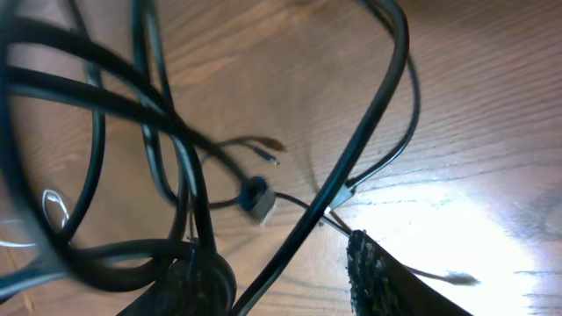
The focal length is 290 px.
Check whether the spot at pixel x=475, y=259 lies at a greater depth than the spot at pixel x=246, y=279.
No

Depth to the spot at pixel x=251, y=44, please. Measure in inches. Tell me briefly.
10.5 inches, roughly.

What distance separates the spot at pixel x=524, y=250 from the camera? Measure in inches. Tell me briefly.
Its depth is about 7.9 inches.

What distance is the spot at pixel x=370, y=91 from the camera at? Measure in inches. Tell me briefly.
8.9 inches, roughly.

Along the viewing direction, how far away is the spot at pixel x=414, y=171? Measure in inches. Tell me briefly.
Around 8.9 inches.

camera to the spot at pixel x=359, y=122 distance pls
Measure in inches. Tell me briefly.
Its depth is about 9.3 inches.

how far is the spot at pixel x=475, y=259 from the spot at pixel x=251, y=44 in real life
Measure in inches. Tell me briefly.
Approximately 10.3 inches.

